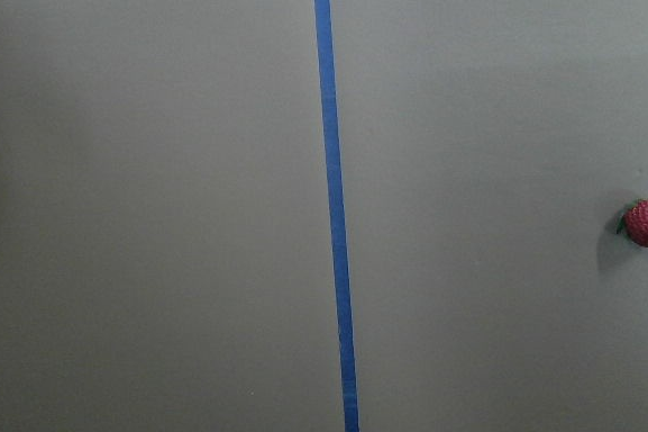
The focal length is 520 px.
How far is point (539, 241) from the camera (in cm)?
35.5
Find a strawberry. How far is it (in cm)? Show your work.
Pixel: (644, 223)
Endpoints: (642, 199), (642, 245)
Size in the image = 245 - 199 = 46 px
True size ~ 3.0 cm
Distance from the camera = focal length * true size / size in the image = 520 * 3.0 / 46 = 33.9 cm
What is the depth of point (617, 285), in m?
0.358
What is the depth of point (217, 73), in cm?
33.9
